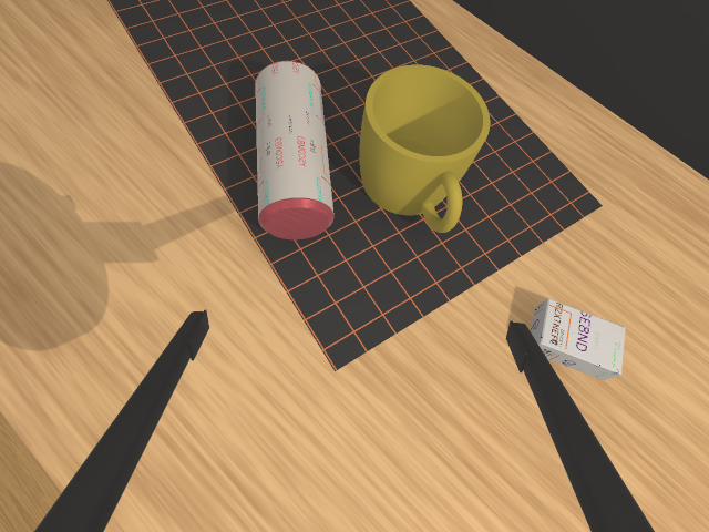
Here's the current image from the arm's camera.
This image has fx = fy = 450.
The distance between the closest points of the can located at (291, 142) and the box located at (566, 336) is 16.4cm.
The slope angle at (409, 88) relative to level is 89 degrees.
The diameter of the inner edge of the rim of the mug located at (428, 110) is 7.7cm.
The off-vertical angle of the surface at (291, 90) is 87 degrees.
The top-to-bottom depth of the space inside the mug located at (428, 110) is 6.9cm.
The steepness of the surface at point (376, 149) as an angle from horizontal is 89 degrees.
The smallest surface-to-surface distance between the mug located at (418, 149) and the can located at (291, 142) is 2.4cm.
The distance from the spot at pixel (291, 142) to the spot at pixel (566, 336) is 23.3cm.
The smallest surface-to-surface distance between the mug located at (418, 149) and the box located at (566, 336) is 8.6cm.
